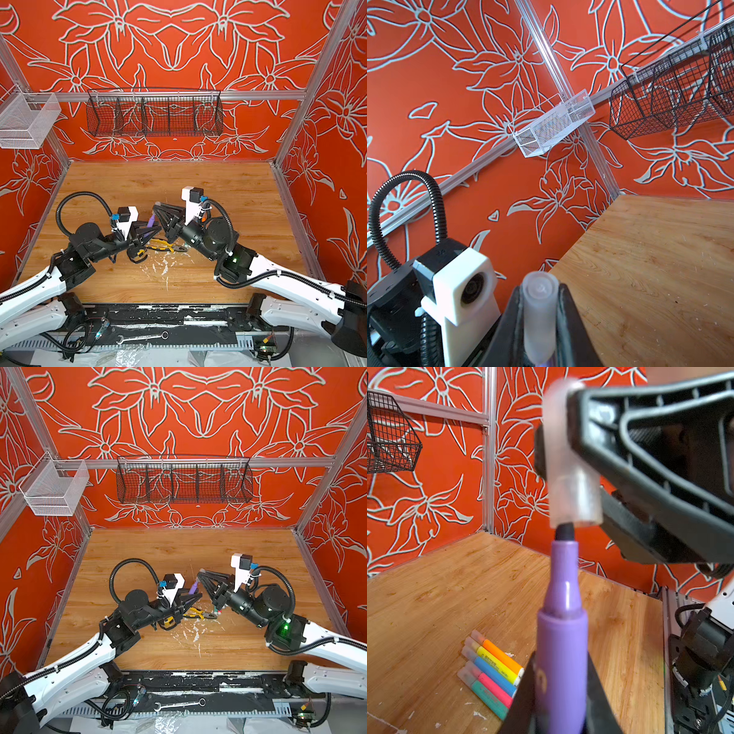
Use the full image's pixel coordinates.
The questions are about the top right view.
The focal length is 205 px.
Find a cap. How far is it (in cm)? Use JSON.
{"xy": [539, 314], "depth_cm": 7.6}
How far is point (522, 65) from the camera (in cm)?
75.2
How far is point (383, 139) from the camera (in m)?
0.558
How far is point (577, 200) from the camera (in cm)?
85.2
